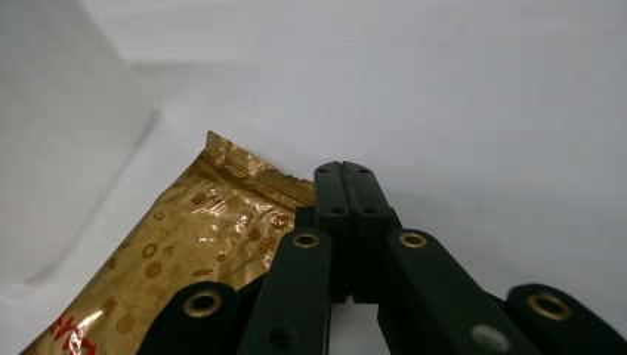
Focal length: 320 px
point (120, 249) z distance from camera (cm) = 15.3
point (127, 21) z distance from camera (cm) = 30.8
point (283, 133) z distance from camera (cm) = 17.3
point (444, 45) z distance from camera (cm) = 17.6
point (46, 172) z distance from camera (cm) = 15.2
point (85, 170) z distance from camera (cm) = 16.9
